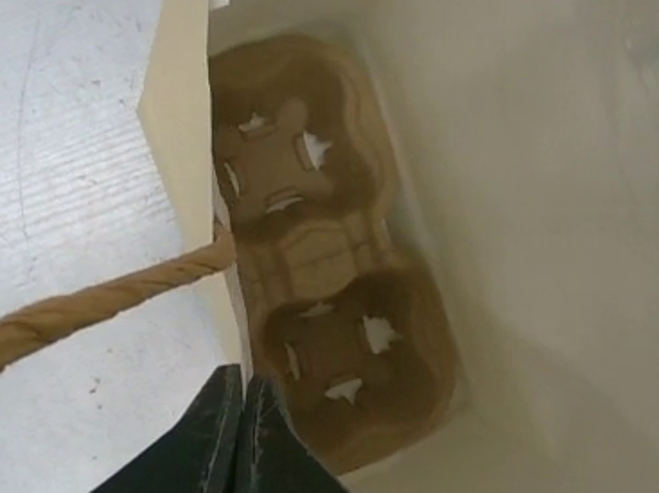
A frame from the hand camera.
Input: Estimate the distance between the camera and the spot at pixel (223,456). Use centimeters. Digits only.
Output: 9.2
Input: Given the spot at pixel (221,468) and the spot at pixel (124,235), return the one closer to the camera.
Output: spot at pixel (221,468)
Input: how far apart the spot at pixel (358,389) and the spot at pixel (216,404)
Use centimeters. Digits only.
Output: 25.1
